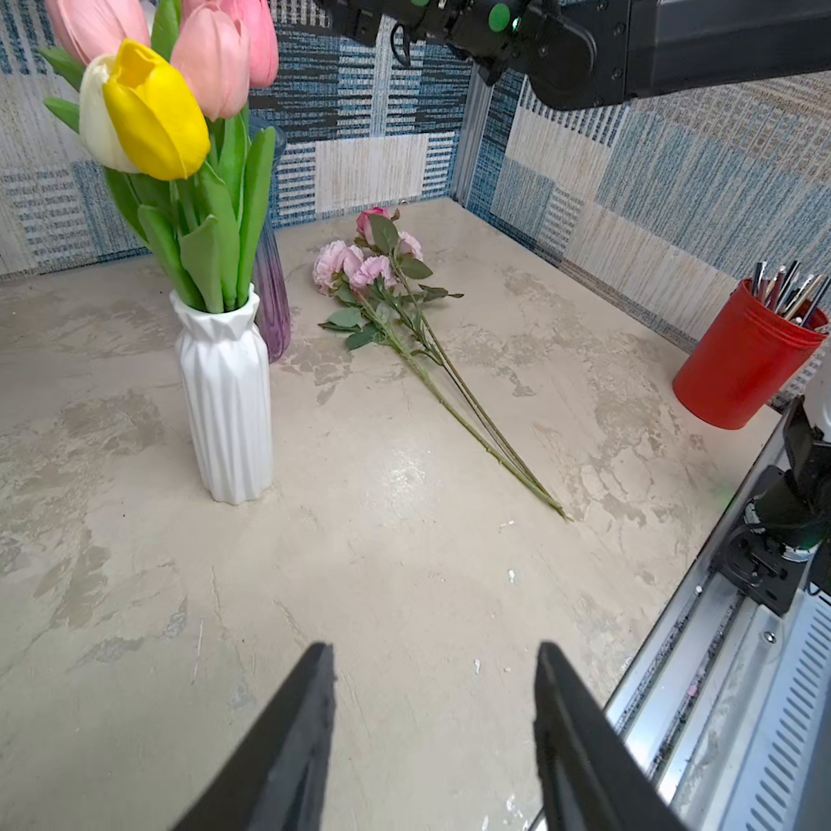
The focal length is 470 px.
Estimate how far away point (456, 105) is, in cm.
91.3
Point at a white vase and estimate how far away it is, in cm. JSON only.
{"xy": [221, 347], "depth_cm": 30.2}
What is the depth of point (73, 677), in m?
0.30
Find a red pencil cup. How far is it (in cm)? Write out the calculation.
Position in the image: (757, 347)
Endpoints: (706, 422), (778, 316)
Span in the image = sqrt((778 - 706)^2 + (422 - 316)^2) = 128 px
Real span ≈ 15.0 cm
Distance = focal length * real span / span in the image = 470 * 15.0 / 128 = 55.1 cm
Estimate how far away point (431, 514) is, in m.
0.44
